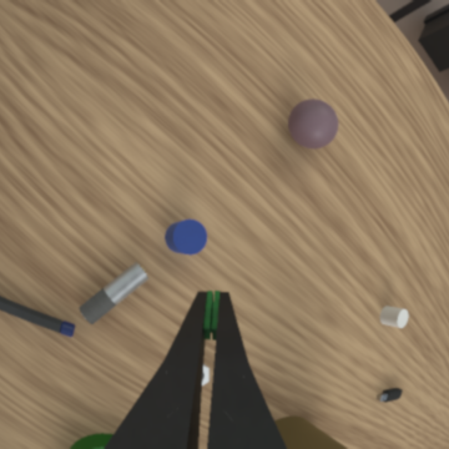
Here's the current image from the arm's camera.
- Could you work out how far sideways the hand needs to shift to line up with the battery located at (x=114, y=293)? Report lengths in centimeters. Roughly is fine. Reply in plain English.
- I need to move sideways to line up with the battery located at (x=114, y=293), and the move is 7 cm left.
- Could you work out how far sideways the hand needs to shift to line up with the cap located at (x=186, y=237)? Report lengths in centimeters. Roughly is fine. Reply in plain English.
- I need to move sideways to line up with the cap located at (x=186, y=237), and the move is 2 cm left.
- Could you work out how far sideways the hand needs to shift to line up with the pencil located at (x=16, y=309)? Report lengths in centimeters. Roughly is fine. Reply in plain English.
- I need to move sideways to line up with the pencil located at (x=16, y=309), and the move is 13 cm left.
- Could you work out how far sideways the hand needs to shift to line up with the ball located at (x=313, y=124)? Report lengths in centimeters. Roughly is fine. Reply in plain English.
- I need to move sideways to line up with the ball located at (x=313, y=124), and the move is 7 cm right.
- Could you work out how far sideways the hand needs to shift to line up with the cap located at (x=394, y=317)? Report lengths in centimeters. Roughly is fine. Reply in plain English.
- I need to move sideways to line up with the cap located at (x=394, y=317), and the move is 17 cm right.
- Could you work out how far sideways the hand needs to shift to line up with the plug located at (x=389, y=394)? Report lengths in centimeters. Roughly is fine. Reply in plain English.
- I need to move sideways to line up with the plug located at (x=389, y=394), and the move is 19 cm right.
